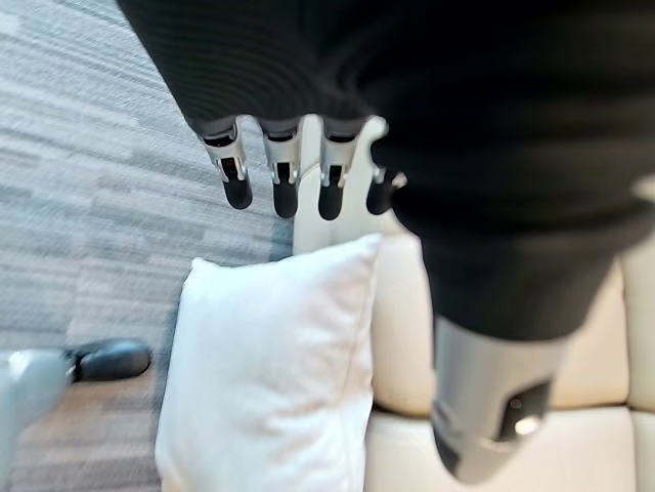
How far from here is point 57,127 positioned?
536 mm

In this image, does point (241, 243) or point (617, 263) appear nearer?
point (617, 263)

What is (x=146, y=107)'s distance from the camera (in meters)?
0.608

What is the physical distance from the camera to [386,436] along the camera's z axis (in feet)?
1.225

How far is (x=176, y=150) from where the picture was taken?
623 millimetres

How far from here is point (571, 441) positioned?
44.8 cm

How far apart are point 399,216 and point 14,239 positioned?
66.2cm

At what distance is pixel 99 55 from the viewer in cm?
58.1

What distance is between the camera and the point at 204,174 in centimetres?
64.2

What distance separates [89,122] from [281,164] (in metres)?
0.603

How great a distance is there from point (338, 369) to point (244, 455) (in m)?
0.141

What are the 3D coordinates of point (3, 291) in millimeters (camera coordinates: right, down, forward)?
(-493, 40, 472)

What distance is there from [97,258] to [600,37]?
2.157 feet

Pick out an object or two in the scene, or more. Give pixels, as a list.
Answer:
- white cushion (271, 370)

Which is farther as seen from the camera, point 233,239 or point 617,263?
point 233,239

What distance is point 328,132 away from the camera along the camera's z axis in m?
0.118

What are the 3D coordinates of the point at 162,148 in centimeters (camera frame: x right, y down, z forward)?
(-32.6, -22.4, 61.1)

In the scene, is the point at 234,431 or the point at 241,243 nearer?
the point at 234,431
